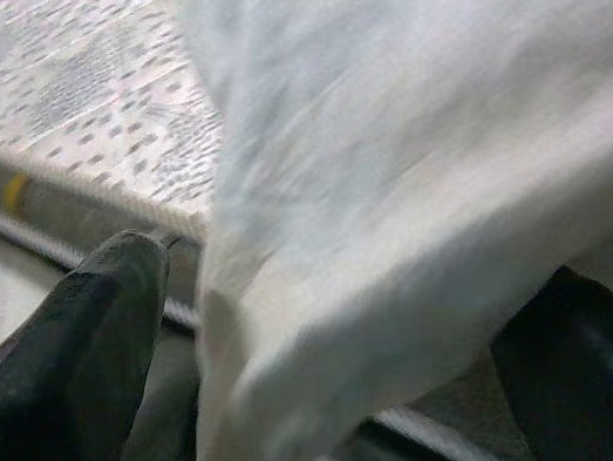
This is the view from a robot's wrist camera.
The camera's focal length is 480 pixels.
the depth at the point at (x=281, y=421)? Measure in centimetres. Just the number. 9.1
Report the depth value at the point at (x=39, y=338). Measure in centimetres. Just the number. 6.1
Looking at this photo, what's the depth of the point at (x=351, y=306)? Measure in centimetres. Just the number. 8.1
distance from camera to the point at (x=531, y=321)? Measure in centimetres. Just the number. 7.2
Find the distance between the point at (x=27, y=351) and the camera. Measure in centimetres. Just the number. 5.9
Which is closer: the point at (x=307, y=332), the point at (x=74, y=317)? point at (x=74, y=317)
